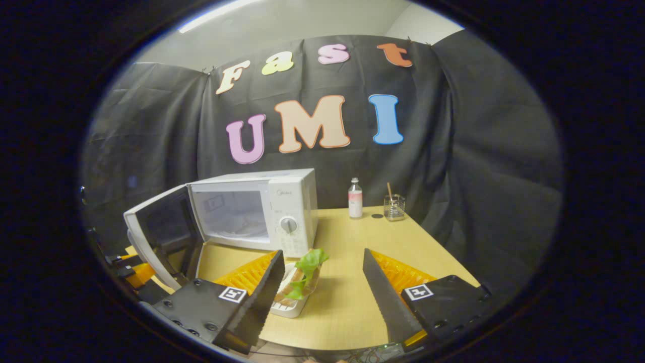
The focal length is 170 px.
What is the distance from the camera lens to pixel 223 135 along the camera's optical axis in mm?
827

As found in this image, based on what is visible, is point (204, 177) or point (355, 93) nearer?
point (355, 93)

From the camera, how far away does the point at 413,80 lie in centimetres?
63.0

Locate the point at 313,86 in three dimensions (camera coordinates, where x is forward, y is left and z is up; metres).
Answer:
(0.708, 0.051, 0.591)

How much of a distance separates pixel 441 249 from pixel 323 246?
372 mm

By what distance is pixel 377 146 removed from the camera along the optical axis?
0.745m

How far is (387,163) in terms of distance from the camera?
76.5 centimetres

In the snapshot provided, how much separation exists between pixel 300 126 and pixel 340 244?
639 mm

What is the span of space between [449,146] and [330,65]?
84.9 centimetres

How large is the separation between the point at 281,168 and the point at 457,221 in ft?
3.535

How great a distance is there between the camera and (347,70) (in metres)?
0.668

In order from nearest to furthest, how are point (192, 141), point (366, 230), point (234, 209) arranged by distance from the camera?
point (366, 230), point (234, 209), point (192, 141)

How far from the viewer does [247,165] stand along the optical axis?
843 millimetres

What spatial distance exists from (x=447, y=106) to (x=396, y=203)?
740 mm

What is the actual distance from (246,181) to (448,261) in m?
0.588

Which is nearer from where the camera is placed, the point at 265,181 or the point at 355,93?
the point at 265,181

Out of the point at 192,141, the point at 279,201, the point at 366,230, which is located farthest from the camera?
the point at 192,141

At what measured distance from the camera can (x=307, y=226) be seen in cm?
41.2

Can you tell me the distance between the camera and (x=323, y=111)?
2.378 feet

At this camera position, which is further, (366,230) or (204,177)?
(204,177)

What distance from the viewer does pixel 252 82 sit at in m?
0.749

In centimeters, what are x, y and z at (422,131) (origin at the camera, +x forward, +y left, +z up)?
(68.6, -51.5, 32.0)

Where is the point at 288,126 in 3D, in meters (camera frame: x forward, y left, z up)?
(0.763, 0.180, 0.343)
